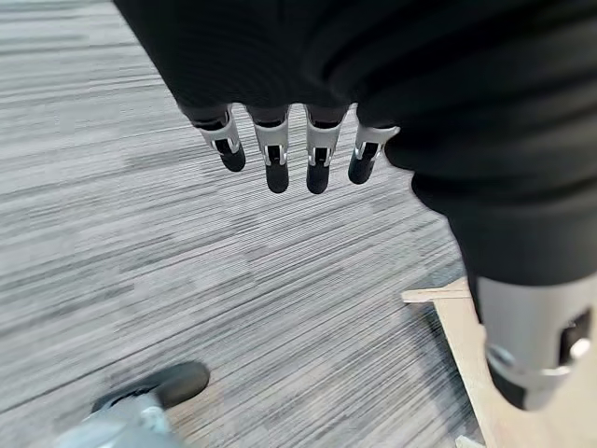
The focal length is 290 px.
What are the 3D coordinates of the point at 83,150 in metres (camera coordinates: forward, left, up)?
(0.508, 0.388, 0.157)

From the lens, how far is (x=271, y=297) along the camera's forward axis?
591 millimetres

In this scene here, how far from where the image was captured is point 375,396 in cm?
65.3

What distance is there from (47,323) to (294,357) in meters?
0.421

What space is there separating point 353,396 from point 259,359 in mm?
228

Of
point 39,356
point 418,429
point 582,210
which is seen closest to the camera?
point 582,210

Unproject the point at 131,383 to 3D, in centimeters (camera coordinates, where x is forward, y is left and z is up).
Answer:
(48.3, 29.0, -23.7)

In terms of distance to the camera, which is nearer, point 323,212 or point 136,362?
point 136,362

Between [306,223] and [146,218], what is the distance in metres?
0.311

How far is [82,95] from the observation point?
0.520m

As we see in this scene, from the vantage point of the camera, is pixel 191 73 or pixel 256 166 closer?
pixel 191 73

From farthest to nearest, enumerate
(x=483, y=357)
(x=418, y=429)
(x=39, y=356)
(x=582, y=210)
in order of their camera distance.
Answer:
(x=418, y=429)
(x=483, y=357)
(x=39, y=356)
(x=582, y=210)

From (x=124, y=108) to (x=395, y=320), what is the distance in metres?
0.721

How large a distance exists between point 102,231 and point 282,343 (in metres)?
0.385

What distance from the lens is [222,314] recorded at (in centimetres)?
55.2

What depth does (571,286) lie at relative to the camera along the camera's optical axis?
5.6cm

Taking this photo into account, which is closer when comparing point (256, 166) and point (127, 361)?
point (127, 361)

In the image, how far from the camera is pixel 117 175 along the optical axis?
521 mm

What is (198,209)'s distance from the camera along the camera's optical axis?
564 mm

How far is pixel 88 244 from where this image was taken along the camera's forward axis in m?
0.488

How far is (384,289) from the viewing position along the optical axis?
27.55 inches

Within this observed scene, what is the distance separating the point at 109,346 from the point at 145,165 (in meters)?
0.321

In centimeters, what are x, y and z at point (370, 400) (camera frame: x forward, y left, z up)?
(64.6, -14.3, -35.5)
